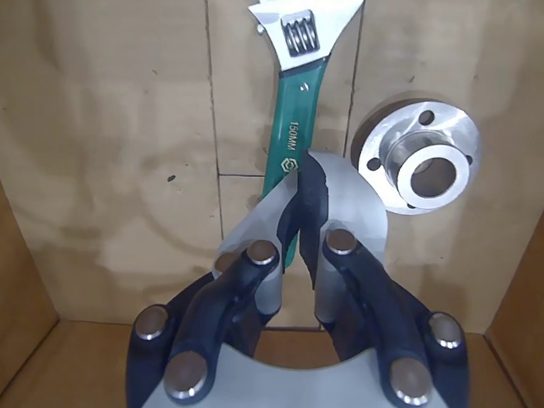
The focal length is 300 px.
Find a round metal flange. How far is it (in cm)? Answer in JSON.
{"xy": [419, 156], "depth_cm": 12.3}
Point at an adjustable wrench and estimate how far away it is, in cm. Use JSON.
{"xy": [307, 41], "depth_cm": 12.1}
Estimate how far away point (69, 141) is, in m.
0.137
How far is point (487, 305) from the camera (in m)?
0.187
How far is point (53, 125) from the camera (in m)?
0.134
